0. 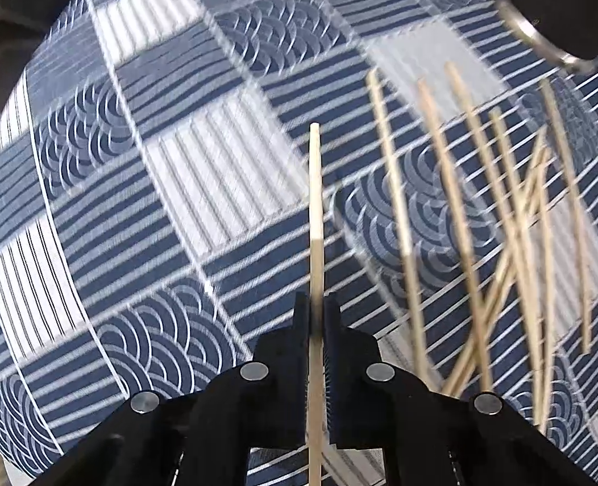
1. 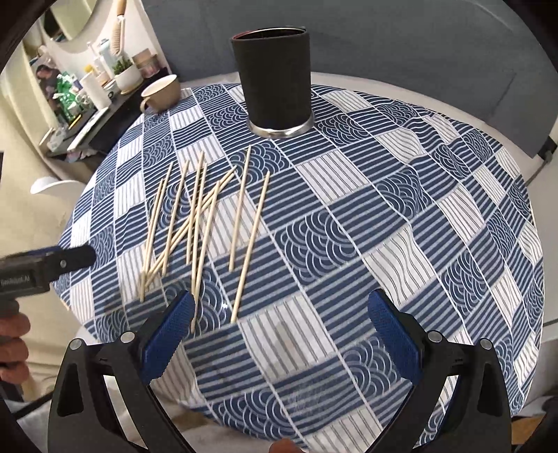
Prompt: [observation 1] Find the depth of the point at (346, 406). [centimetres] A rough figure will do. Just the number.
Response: 15

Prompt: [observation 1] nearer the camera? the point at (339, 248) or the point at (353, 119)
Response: point at (339, 248)

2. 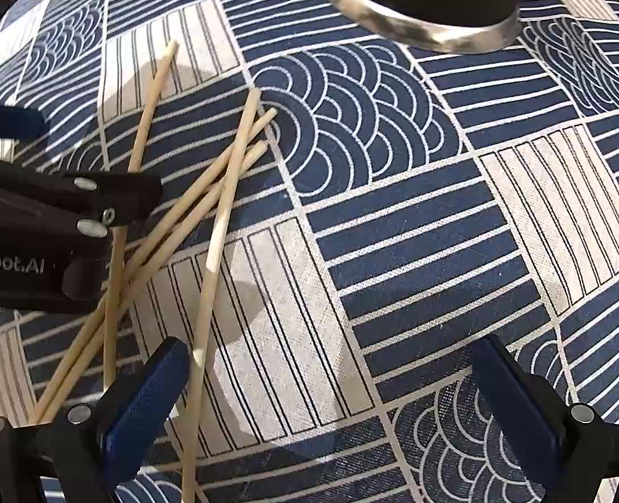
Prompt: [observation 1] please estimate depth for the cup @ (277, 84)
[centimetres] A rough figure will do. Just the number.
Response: 23

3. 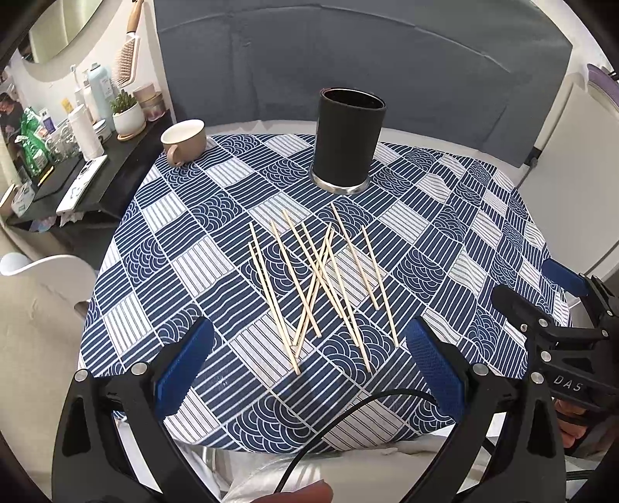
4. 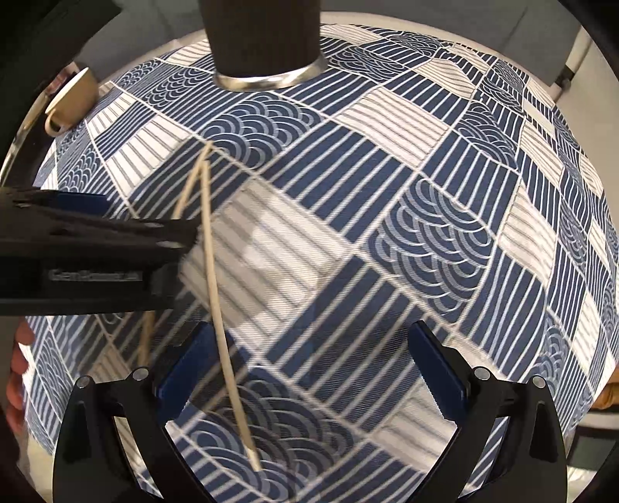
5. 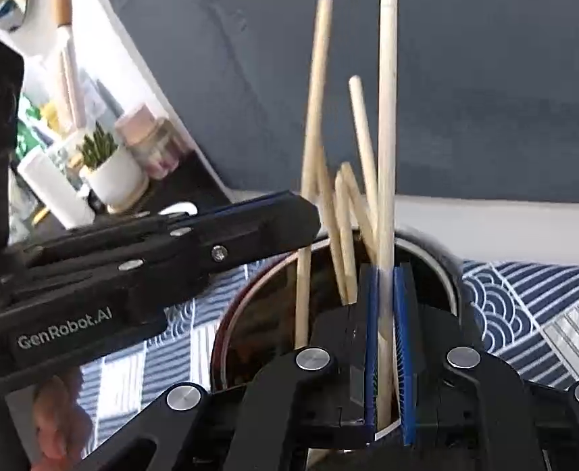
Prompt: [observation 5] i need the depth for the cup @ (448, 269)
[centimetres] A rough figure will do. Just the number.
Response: 15

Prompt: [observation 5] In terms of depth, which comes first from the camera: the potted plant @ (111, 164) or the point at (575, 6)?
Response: point at (575, 6)

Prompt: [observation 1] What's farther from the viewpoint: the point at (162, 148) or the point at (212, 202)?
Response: point at (162, 148)

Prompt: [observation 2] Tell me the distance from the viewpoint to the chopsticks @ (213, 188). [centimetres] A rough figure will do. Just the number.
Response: 13

